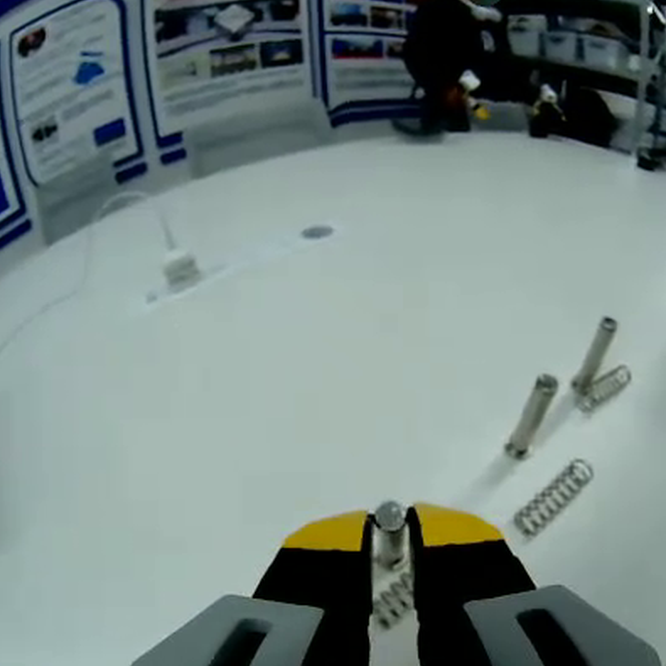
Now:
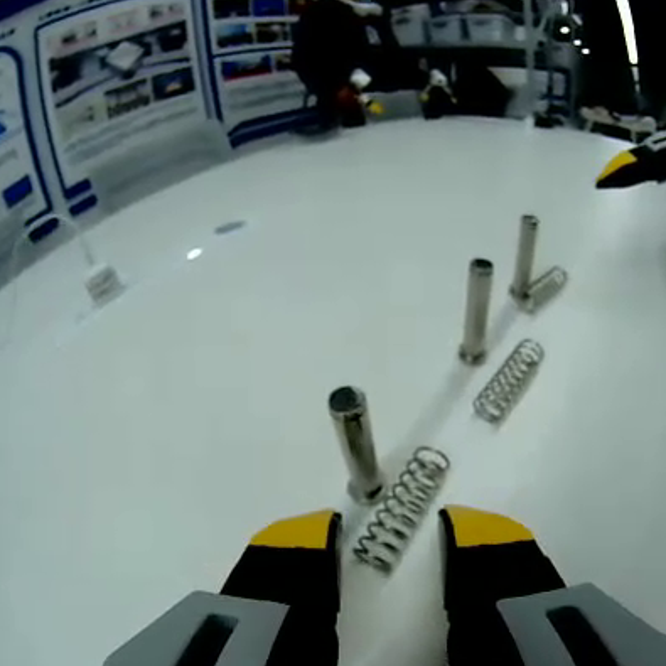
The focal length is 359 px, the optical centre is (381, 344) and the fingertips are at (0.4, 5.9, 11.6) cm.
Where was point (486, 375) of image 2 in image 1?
[530, 480]
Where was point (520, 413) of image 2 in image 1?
[554, 528]
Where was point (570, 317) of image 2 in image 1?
[624, 423]
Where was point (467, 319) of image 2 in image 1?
[523, 421]
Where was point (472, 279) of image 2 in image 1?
[536, 394]
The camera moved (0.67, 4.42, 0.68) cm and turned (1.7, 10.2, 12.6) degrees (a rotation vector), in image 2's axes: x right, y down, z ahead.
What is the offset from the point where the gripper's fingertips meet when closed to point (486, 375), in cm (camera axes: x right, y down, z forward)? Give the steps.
Same point in image 1: (530, 480)
Lens distortion: too large to triangulate
Depth ≈ 18.4 cm
Right of the camera = (x - centre x) * depth / focal length = (486 - 381) * 18.4 / 359 = 5.4 cm
Down from the camera = (y - centre y) * depth / focal length = (375 - 344) * 18.4 / 359 = 1.6 cm
Offset = (right, down, depth) - fingertips = (5.4, 1.6, 18.4) - (0.4, 5.9, 11.6) = (5.0, -4.3, 6.8) cm
Between the fingers? no
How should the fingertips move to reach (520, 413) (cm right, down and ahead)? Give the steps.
Same point in image 1: (554, 528)
Lens distortion: too large to triangulate
Depth ≈ 16.3 cm
Right of the camera ≈ 6.7 cm
Down from the camera ≈ 3.4 cm
Offset = (right, down, depth) - fingertips = (6.7, 3.4, 16.3) - (0.4, 5.9, 11.6) = (6.3, -2.5, 4.7) cm
Between the fingers? no
